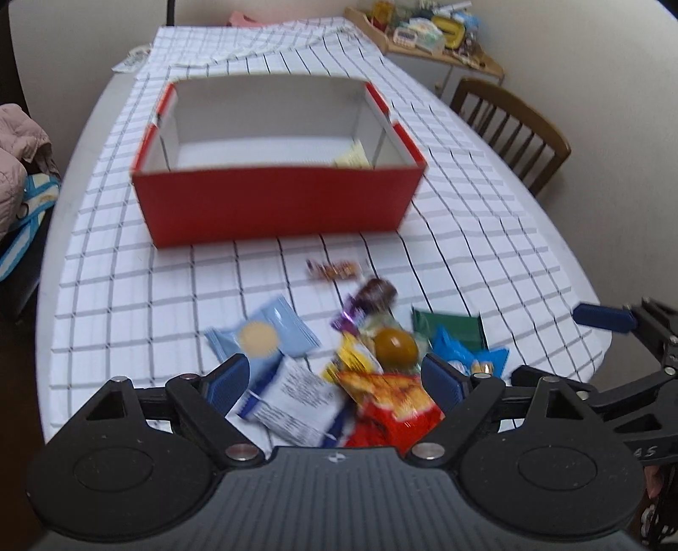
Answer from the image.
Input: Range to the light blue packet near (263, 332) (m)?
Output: Estimated at 0.268 m.
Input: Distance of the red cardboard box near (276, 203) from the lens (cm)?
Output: Roughly 29.3 cm.
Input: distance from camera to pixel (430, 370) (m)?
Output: Close to 0.124 m.
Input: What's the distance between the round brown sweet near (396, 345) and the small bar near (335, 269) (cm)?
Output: About 10.1 cm apart.
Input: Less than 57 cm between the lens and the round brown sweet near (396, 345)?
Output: Yes
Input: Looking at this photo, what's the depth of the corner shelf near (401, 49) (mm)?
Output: Its depth is about 819 mm.
